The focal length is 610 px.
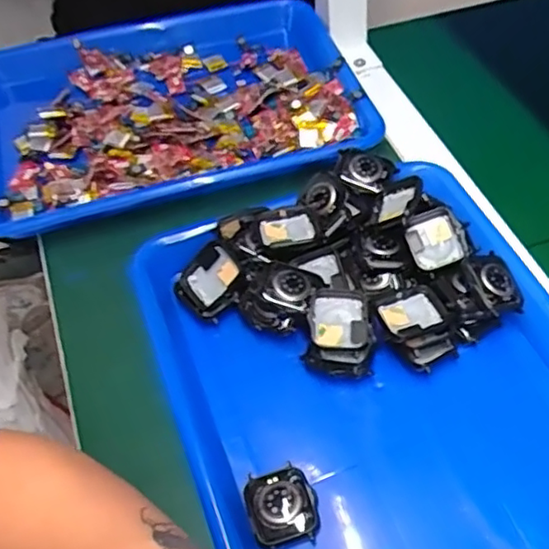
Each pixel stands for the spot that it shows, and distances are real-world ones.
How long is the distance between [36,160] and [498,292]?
1.295 feet

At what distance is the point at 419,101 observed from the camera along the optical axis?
764 millimetres

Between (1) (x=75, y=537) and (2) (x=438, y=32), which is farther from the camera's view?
(2) (x=438, y=32)

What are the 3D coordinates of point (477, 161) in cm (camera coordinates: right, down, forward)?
(28.5, -15.5, 85.7)

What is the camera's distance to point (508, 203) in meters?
0.901

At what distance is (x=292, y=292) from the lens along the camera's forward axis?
40.3cm

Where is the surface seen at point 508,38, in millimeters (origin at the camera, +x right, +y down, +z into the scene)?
(275, -271, 735)

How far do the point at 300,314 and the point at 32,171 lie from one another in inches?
10.84

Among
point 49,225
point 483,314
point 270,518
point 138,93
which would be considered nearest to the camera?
point 270,518

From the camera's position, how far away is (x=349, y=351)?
0.377 metres

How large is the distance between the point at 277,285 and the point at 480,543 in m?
0.203

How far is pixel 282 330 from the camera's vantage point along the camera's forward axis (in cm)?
40.5

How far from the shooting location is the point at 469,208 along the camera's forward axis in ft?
1.508

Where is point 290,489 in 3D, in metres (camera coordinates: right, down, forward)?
(0.009, 0.122, 0.335)

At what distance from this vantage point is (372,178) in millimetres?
462

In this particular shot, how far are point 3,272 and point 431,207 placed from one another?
1227 mm

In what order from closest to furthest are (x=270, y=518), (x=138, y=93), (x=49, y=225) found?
1. (x=270, y=518)
2. (x=49, y=225)
3. (x=138, y=93)

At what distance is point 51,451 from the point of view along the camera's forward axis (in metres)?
0.320

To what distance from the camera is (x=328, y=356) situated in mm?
377

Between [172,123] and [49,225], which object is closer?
[49,225]

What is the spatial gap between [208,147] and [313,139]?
0.289 feet

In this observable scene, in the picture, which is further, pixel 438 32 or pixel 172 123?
pixel 438 32

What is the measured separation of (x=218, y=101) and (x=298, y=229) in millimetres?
197
